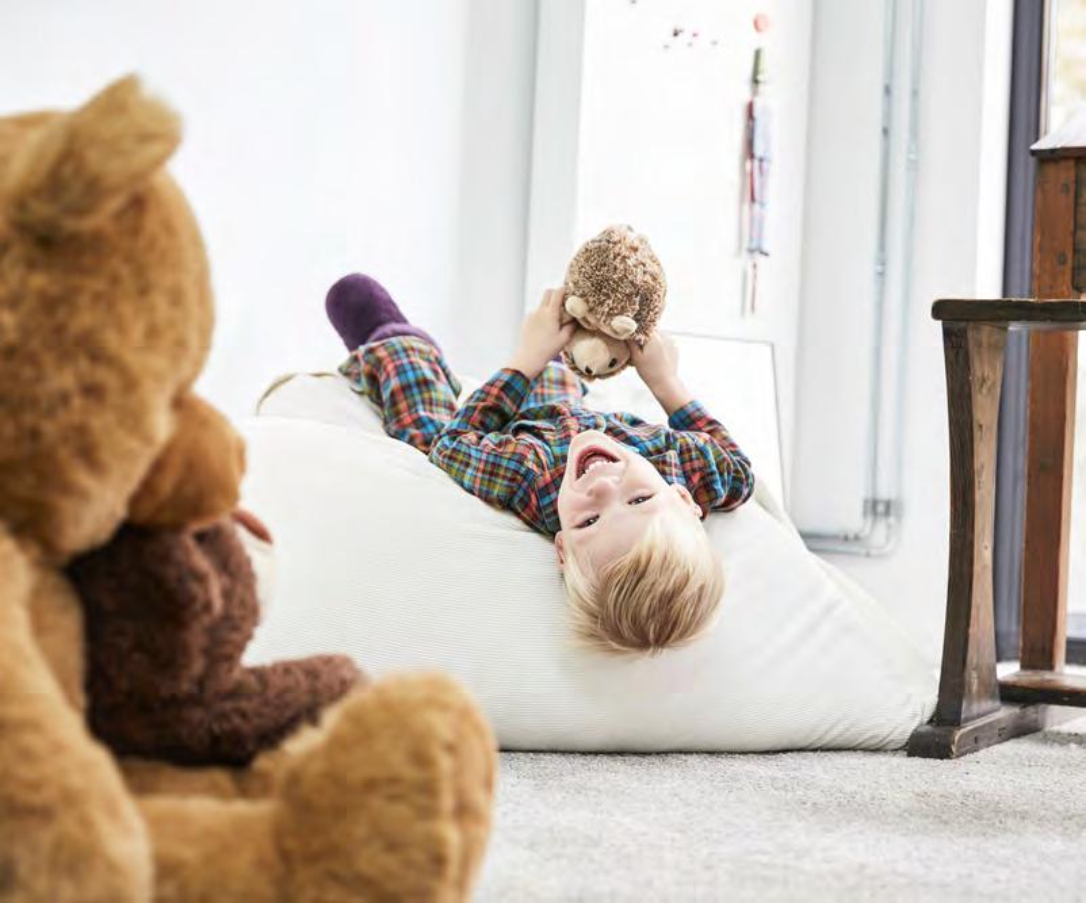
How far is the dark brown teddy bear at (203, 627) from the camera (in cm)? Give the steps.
Endpoints: (86, 673), (363, 673)
Actual span: about 16.2 cm
Span in pixels = 363 - 86 = 277 px
Focal length: about 2870 px
Distance = focal length * actual span / span in pixels = 2870 * 16.2 / 277 = 167.8 cm
